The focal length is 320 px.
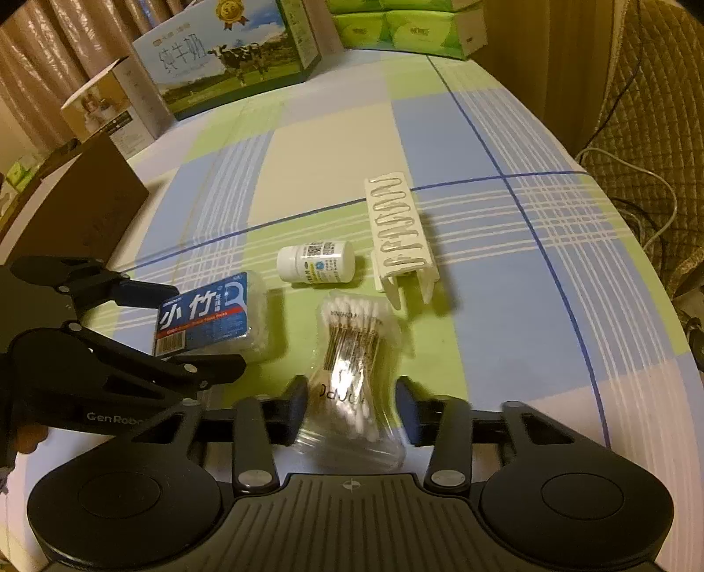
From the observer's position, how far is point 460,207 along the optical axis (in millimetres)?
230

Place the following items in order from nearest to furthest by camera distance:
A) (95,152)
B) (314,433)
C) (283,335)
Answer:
(314,433)
(283,335)
(95,152)

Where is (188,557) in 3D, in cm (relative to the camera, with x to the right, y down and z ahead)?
(-2.5, 3.8, 3.4)

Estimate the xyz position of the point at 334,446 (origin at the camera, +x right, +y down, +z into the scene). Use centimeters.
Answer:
(-0.7, 6.2, 13.6)

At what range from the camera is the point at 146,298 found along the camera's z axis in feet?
0.67

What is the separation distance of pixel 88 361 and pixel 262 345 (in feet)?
0.34

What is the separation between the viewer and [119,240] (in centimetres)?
33.1

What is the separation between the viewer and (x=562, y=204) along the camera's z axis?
21.0cm

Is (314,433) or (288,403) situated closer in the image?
(288,403)

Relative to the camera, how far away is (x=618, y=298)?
6.40 inches

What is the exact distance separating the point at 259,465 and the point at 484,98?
0.40m

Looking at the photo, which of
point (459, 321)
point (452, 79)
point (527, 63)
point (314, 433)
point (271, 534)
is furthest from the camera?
point (527, 63)

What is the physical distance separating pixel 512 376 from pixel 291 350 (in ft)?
0.43

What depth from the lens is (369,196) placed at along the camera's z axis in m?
0.20

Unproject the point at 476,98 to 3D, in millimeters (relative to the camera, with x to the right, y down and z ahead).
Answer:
(145, -239, 307)

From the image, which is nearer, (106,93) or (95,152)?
(95,152)

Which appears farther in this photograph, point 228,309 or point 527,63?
point 527,63

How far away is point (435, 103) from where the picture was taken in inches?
12.41

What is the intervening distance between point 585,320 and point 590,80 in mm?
775

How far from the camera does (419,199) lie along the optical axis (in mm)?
242

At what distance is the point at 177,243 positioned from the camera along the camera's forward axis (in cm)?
29.3

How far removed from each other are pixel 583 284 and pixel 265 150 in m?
0.34

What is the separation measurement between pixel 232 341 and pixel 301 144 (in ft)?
0.79
